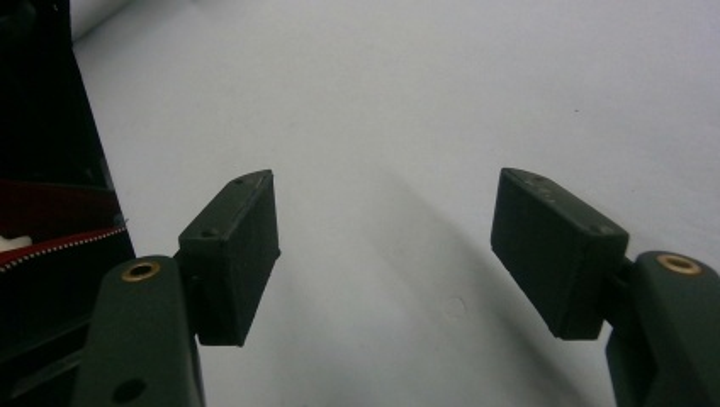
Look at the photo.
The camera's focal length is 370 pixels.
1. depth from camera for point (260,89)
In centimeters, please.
22.6
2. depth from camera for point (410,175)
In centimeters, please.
15.7
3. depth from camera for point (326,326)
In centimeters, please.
13.7
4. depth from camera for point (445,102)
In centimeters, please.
17.0
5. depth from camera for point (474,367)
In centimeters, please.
11.4
